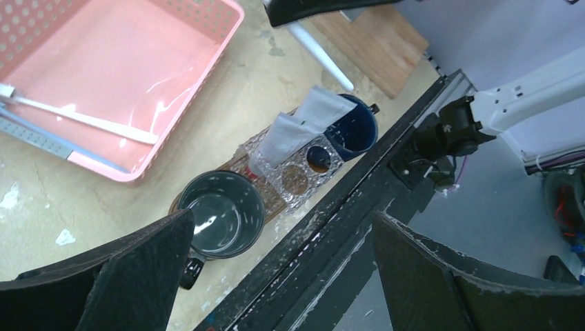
### Estimate the distance between the camera and the spot at pixel (134, 292). Tell me briefly.
That's 9.3 cm.

### The spot at pixel (355, 100) is how far from the camera? Tell me briefly.
About 42.8 cm from the camera.

### 54 cm — is the spot at pixel (295, 146) closer than that to the camera? (Y/N)
Y

### Camera distance of the spot at pixel (129, 283)? Tell me briefly.
I'd estimate 9.0 cm.

### How far back from the lens is the spot at pixel (537, 116)? Tell me briefly.
Approximately 69.2 cm.

